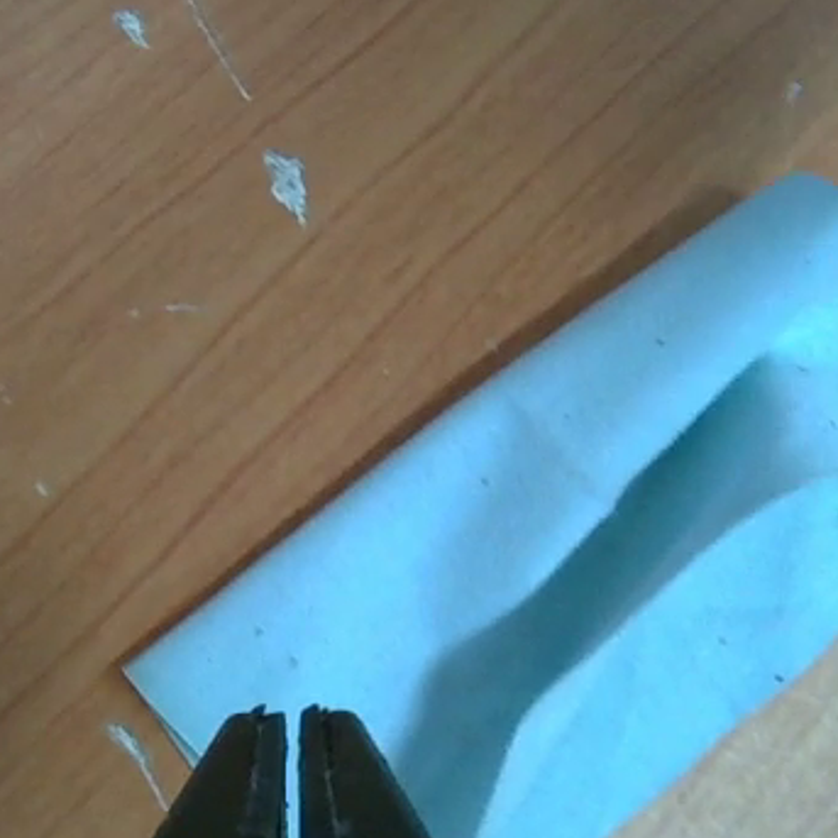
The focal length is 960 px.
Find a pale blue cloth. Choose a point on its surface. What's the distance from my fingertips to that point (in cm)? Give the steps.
Where the fingertips would meet: pixel (291, 773), depth ≈ 9.5 cm
Pale blue cloth: pixel (636, 531), depth ≈ 15.2 cm
Ahead = object depth − fingertip depth = 15.2 − 9.5 = 5.7 cm
Right of the fingertips ≈ 5.6 cm
Down from the fingertips ≈ -1.8 cm
Total distance = √(ahead² + right² + down²) = √(5.7² + 5.6² + (-1.8)²) = 8.2 cm
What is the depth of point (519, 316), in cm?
16.1
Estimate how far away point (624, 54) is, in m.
0.17
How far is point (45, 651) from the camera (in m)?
0.15
